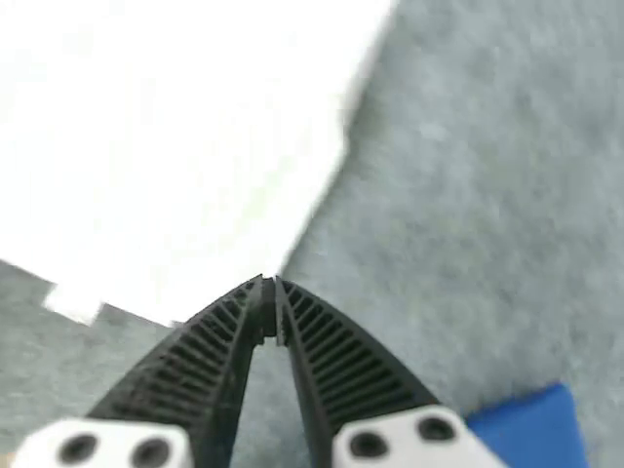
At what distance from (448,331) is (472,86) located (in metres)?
0.103

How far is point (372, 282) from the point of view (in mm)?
187

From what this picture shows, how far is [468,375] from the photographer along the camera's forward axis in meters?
0.204

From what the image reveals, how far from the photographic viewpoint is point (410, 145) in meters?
0.173

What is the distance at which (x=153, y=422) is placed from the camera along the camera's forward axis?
0.078 m

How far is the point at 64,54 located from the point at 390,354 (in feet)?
0.476

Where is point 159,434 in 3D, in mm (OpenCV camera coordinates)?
(-24, 34, 74)

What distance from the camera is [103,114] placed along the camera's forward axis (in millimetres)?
159

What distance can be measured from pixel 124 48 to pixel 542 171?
0.166 meters

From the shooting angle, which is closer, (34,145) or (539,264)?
(34,145)

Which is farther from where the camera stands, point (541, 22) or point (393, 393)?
point (541, 22)

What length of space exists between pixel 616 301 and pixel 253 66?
0.189 m

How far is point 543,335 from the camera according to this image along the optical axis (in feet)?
0.665

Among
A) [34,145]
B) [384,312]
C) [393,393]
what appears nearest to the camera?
[393,393]

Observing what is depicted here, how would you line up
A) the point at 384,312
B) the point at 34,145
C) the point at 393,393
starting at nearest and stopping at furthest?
the point at 393,393 → the point at 34,145 → the point at 384,312

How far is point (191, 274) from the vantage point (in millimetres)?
177

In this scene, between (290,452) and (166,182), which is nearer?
(166,182)

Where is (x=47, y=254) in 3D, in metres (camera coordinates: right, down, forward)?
(-0.099, 0.010, 0.170)

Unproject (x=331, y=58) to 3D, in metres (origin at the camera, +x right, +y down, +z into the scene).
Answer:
(0.009, -0.062, 0.162)

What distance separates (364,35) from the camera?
0.161 m

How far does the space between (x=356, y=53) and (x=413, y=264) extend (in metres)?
0.087

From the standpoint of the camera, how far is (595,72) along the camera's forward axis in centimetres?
17.4

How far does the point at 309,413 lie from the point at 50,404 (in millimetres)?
149
